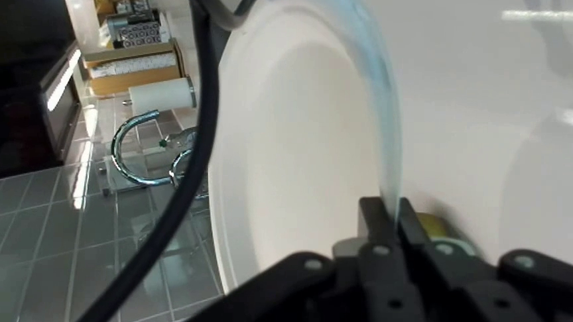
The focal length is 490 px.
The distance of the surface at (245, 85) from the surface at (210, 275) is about 90.8 centimetres.
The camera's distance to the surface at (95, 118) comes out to 266.7 centimetres.
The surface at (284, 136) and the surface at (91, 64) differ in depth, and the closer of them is the surface at (284, 136).
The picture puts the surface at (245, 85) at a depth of 25.1 centimetres.
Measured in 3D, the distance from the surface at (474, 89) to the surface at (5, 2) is 430.1 centimetres.
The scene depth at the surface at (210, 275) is 109.6 centimetres.
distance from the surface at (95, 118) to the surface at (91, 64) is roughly 28.7 centimetres
